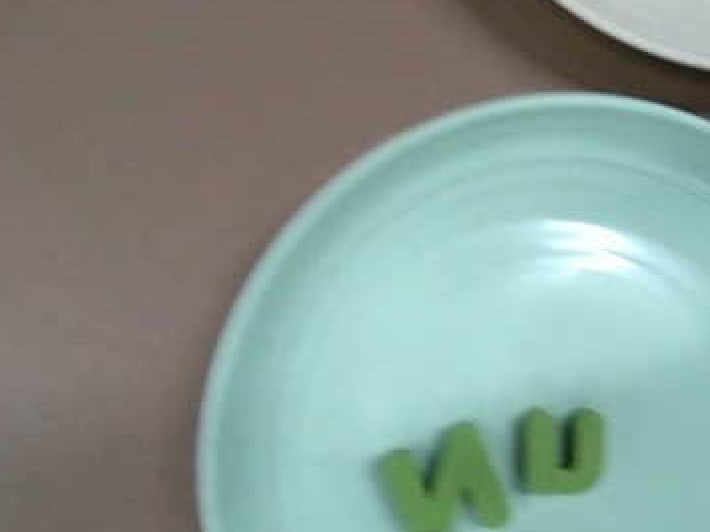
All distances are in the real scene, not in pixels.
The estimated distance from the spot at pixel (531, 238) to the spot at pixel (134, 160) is 0.115 meters.
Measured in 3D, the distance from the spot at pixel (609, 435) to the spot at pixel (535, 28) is 0.122 meters.
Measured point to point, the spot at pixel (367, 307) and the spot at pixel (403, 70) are 0.070 meters apart.
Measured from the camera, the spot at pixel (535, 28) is 0.227 meters away.
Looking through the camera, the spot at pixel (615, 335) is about 0.219 meters away.
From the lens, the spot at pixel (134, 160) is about 0.231 meters away.
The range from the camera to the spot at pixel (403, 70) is 0.228 meters.
